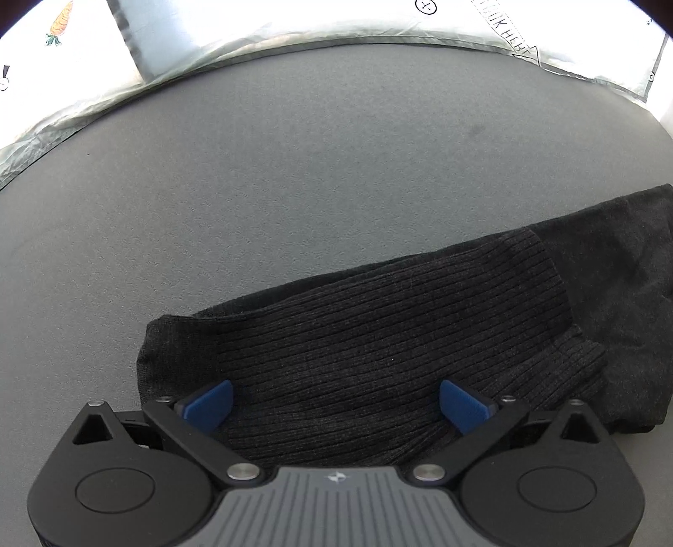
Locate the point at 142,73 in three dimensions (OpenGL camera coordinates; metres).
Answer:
(-0.245, 0.296, -0.257)

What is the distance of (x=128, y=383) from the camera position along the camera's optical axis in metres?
0.171

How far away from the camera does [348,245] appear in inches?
7.73

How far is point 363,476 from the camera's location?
0.060m

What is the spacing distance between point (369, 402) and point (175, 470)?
0.336 ft

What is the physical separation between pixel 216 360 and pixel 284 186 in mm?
134

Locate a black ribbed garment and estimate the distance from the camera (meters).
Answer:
(378, 336), 0.153 meters

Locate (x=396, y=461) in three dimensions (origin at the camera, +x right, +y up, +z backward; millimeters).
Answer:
(29, -74, -135)

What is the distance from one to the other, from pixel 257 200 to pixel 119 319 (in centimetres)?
13.3

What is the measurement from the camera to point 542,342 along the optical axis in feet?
0.494

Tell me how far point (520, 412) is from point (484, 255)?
0.106m

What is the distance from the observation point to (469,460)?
64 millimetres

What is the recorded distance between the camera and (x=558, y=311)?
15.2 centimetres

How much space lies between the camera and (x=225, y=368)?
148 millimetres

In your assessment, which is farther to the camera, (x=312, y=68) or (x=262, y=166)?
(x=312, y=68)

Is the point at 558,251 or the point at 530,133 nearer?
the point at 558,251

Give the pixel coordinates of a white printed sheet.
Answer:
[294, 25]

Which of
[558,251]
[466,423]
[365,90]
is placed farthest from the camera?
[365,90]

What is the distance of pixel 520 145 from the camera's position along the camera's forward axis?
0.228 m
